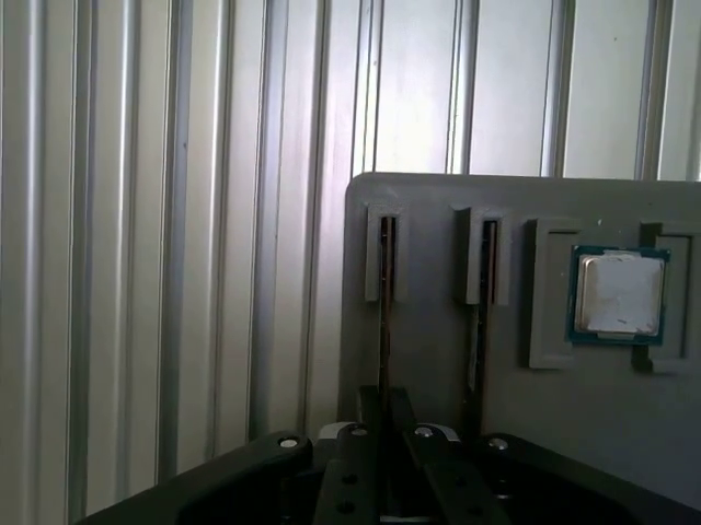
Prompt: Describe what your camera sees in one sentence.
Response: A black gripper is over a grey plastic holder with narrow slots and a square silver computer processor in it, resting on a ribbed silver metal surface.

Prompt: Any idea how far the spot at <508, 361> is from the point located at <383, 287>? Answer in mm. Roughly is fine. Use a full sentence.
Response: Going straight from the spot at <508, 361> to the point located at <383, 287> covers 60 mm.

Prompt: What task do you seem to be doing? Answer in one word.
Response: Assembly

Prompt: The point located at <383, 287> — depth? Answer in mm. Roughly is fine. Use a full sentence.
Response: In camera coordinates, the point located at <383, 287> has a depth of 169 mm.

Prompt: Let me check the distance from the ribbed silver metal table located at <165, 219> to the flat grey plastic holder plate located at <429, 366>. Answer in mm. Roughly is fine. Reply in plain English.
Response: Straight-line distance, the ribbed silver metal table located at <165, 219> to the flat grey plastic holder plate located at <429, 366>: 127 mm.

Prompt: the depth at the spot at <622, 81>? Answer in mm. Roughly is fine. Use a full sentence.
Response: Looking through the camera, the spot at <622, 81> is about 176 mm away.

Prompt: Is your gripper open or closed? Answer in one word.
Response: Closed

